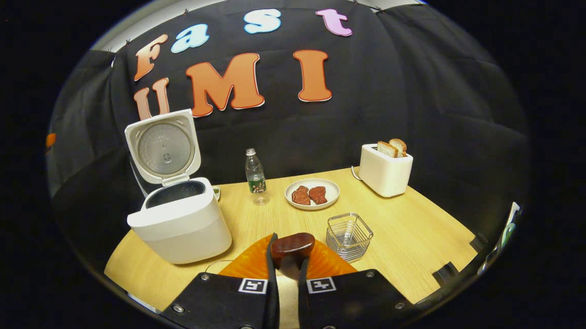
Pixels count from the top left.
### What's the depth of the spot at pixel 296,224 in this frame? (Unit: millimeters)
448 mm

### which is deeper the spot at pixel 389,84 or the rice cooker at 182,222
The spot at pixel 389,84

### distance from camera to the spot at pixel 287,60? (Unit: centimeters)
60.4 cm

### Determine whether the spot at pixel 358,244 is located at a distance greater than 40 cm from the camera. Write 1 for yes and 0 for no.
0

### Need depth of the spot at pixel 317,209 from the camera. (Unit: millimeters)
506 mm

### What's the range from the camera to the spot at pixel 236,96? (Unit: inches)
25.2 in

